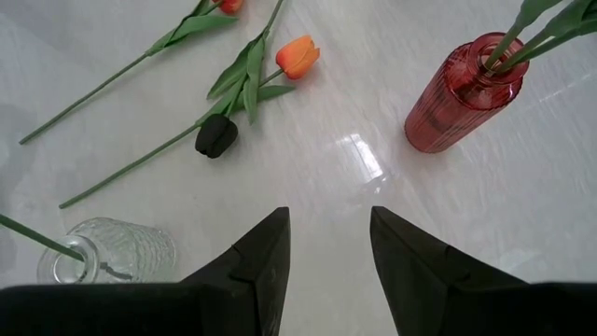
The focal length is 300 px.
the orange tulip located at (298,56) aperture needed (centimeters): 4.0
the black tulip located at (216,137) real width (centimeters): 3.3
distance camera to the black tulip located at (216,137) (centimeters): 29.2
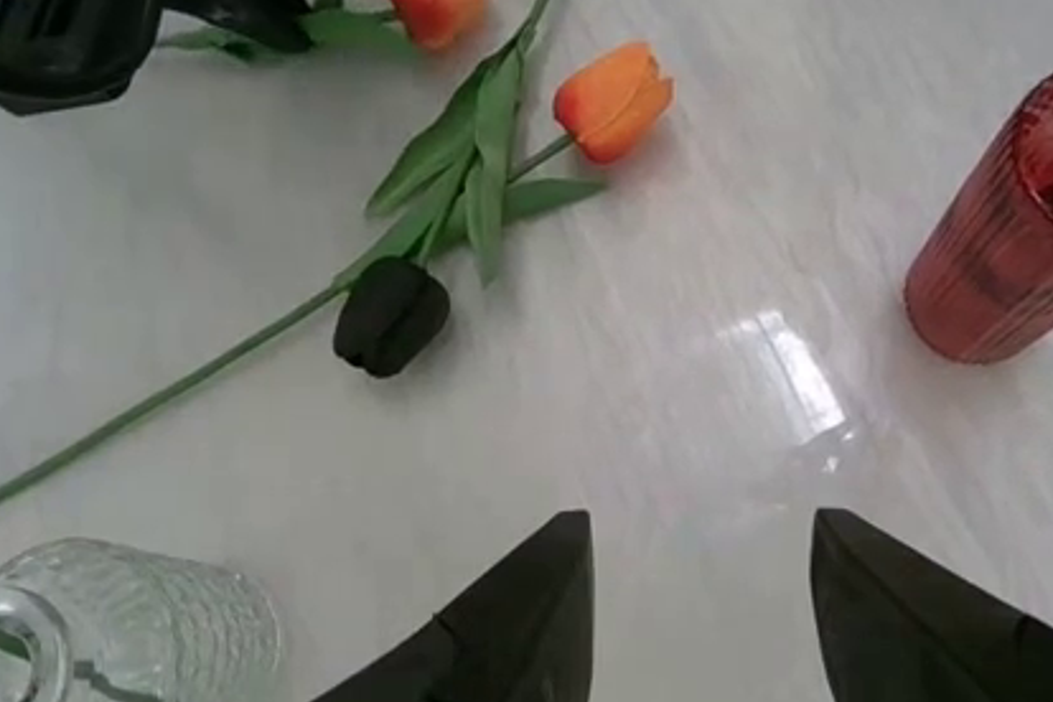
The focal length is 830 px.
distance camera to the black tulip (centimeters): 29.2
